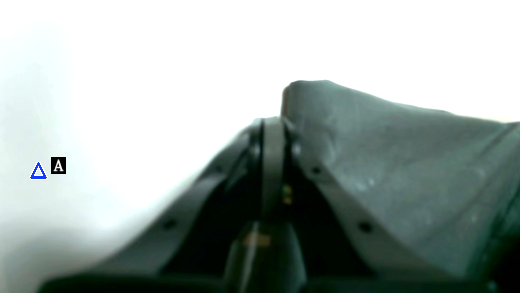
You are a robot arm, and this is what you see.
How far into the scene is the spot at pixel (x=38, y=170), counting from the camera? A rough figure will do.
82 mm
